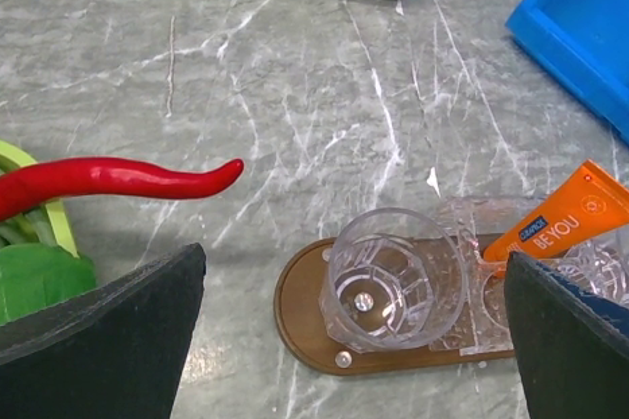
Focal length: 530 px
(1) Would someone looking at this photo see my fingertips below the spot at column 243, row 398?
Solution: no
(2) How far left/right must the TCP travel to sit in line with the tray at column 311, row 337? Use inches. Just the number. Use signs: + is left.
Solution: 1.5
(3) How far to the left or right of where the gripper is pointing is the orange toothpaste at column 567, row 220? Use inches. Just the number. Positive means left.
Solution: -4.9
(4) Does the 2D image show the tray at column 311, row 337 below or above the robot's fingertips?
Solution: below
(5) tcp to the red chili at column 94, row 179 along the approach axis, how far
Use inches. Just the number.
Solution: 4.1
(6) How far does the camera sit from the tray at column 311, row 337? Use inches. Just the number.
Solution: 14.5
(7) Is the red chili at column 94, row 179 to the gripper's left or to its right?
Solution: left
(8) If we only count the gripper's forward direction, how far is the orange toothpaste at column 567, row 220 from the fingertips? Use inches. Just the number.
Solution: 4.6
